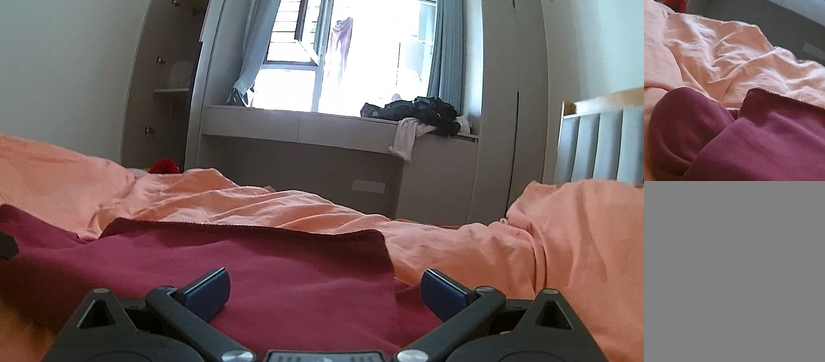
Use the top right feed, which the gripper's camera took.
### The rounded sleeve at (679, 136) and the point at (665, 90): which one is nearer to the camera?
the rounded sleeve at (679, 136)

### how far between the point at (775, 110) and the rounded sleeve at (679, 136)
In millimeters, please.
187 millimeters

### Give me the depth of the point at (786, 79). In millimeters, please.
529 millimeters

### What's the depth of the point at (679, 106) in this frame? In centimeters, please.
16.2 centimeters

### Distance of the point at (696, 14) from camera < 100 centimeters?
nope

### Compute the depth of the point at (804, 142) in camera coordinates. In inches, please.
8.0 inches

